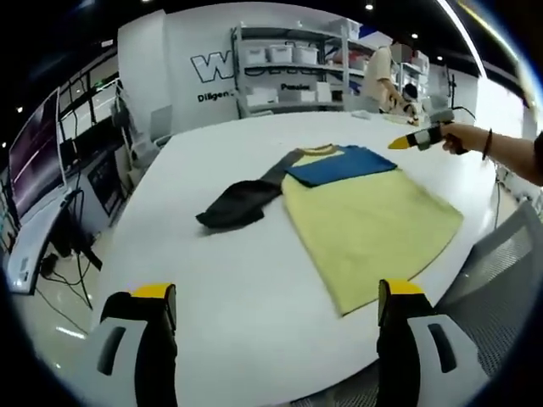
Could you estimate how far the blue panel at pixel (x=343, y=164) is from the camera? Measure in cm.
41.7
Which one is closer up, the brown collar at pixel (x=319, y=149) or the garment at pixel (x=356, y=213)?
garment
Report the depth value at the white table at pixel (x=213, y=280). Measure in cm.
20.2
please estimate depth for the spot at pixel (x=142, y=91)
Measure in cm.
146.9
In this picture, how far from the camera is the spot at pixel (x=327, y=221)? Measure in cm.
27.0
